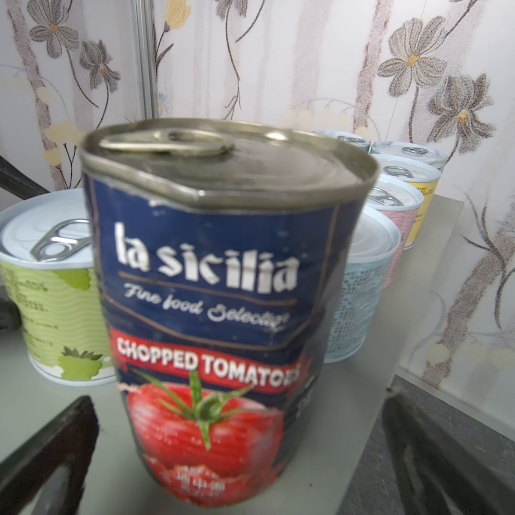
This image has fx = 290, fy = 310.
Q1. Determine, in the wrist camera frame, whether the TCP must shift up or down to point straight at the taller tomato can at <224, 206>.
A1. up

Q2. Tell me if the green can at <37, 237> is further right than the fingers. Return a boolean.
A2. false

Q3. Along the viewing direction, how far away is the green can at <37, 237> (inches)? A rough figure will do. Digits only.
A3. 5

